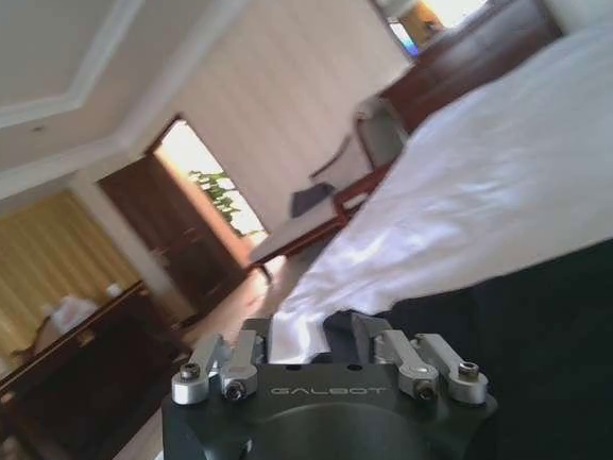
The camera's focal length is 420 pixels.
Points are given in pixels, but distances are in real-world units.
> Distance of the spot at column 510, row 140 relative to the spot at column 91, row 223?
about 16.2 feet
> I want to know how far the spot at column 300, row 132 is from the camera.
about 13.4 feet
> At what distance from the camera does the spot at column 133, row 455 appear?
about 8.7 feet
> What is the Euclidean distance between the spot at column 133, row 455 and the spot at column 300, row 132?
about 9.9 feet
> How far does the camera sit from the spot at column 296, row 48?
about 12.3 feet
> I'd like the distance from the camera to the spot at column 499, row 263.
about 1.3 feet
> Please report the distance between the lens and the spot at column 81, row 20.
about 9.5 feet
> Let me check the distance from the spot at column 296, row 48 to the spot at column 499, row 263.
about 12.3 feet
